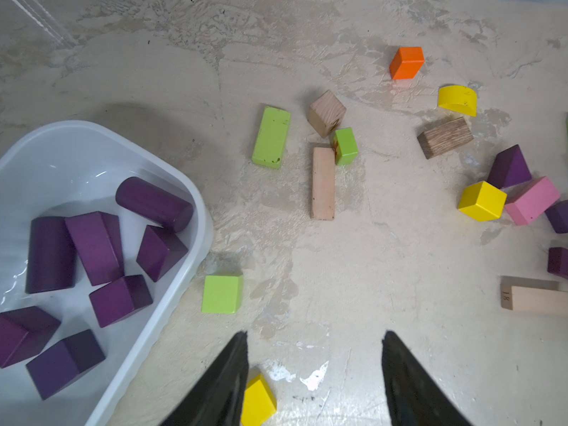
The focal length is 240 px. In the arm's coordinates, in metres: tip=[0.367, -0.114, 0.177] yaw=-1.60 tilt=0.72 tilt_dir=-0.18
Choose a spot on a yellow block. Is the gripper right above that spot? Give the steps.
Yellow block: at (257, 400)
Where the gripper would land: (297, 297)
Error right in the picture ~ -0.035 m
Error up in the picture ~ -0.078 m
Picture right, in the arm's axes = (cos(yaw), sin(yaw)) = (cos(-1.60), sin(-1.60)) = (-0.029, -1.000)
Picture up, in the arm's axes = (-sin(yaw), cos(yaw)) = (1.000, -0.029)
Move = error right * picture right + error up * picture up = -0.035 * (-0.029, -1.000) + (-0.078) * (1.000, -0.029) = (-0.077, 0.037) m
Target = tip + move = (0.367, -0.114) + (-0.077, 0.037) = (0.290, -0.077) m
Distance to move = sqrt((-0.077)**2 + 0.037**2) = 0.085 m
Lined up (within 0.02 m)? 0.085 >= 0.02, so no
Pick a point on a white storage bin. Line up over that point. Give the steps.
White storage bin: at (199, 224)
Where the gripper would land: (297, 297)
Error right in the picture ~ -0.082 m
Error up in the picture ~ 0.059 m
Picture right, in the arm's axes = (cos(yaw), sin(yaw)) = (cos(-1.60), sin(-1.60)) = (-0.029, -1.000)
Picture up, in the arm's axes = (-sin(yaw), cos(yaw)) = (1.000, -0.029)
Move = error right * picture right + error up * picture up = -0.082 * (-0.029, -1.000) + 0.059 * (1.000, -0.029) = (0.061, 0.080) m
Target = tip + move = (0.367, -0.114) + (0.061, 0.080) = (0.428, -0.034) m
Distance to move = sqrt(0.061**2 + 0.080**2) = 0.101 m
Lined up already (within 0.02 m)? 0.101 >= 0.02, so no
